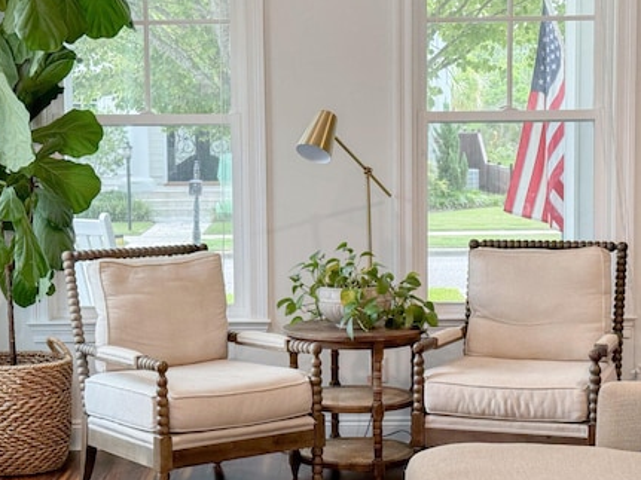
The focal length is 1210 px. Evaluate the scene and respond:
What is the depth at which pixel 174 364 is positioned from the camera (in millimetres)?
4521

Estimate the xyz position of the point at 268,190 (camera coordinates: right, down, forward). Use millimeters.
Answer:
(-217, -205, 5048)

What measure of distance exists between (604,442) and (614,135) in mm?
2080

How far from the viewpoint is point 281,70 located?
502cm

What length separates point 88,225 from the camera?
5.17m

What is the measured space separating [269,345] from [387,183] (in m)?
0.96

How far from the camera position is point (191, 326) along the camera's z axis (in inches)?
180

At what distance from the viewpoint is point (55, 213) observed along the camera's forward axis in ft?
15.2

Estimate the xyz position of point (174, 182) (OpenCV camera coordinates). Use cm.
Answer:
(-62, -25, 514)

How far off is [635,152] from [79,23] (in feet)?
7.50

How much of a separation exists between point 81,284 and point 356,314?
4.42 ft

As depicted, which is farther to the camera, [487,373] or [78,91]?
[78,91]

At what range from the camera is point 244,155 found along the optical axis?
5073 millimetres

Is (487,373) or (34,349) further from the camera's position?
(34,349)

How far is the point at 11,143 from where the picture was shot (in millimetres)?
4456

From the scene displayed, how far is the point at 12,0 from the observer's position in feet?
14.3

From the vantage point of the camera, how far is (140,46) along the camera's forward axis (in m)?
5.06

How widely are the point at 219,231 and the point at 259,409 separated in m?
1.25

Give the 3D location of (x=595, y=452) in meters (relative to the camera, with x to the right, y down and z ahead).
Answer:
(0.71, 0.55, 3.09)

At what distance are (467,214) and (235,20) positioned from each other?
1.27m
